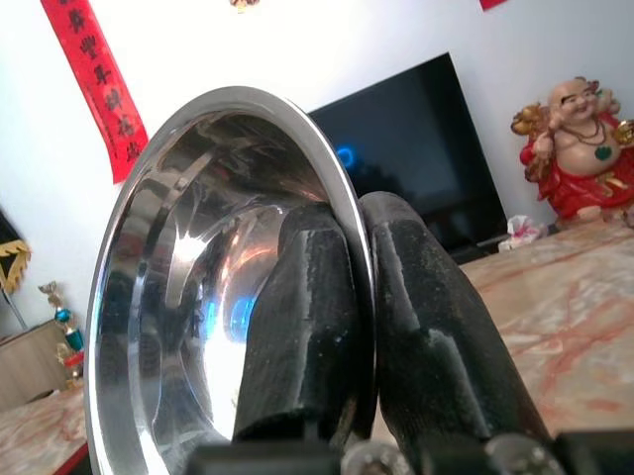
Between point 545,437 and point 584,365, which is nearer the lens?
point 545,437
Distance between point 146,392 and point 545,437 please
Round it.
0.15 meters
Using depth, how far is point 122,210 from point 535,111? Round it.
1.34 meters
Point 122,210 is how far from the camera? Round it.
0.16 meters
Between point 521,130 and point 146,392, which is at greater depth?
point 521,130
